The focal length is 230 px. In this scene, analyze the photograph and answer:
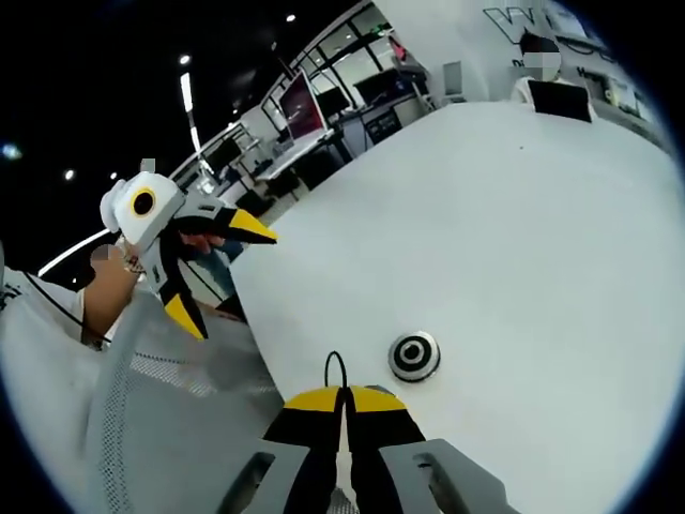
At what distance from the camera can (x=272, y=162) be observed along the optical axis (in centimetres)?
83.2

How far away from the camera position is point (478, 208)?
26.1cm

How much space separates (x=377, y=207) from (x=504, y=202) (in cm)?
21.4

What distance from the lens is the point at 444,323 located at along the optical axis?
0.190 metres

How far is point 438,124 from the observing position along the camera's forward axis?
59.3 centimetres

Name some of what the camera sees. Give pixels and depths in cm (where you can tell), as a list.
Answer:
- wheel (413, 357): 16.5 cm
- ring (335, 369)

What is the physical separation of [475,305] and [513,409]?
103 millimetres

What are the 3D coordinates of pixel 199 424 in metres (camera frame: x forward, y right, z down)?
(0.157, -0.148, 0.154)

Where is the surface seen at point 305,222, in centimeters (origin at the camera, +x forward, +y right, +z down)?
(48.3, -8.6, -11.3)

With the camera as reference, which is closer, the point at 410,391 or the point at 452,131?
the point at 410,391

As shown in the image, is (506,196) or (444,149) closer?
(506,196)

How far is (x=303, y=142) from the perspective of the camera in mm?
723

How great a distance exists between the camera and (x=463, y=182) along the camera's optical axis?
0.314 metres

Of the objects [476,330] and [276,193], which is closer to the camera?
[476,330]

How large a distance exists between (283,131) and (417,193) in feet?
17.770

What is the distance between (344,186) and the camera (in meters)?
0.524

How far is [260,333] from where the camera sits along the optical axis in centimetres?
30.3

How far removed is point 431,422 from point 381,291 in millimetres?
151
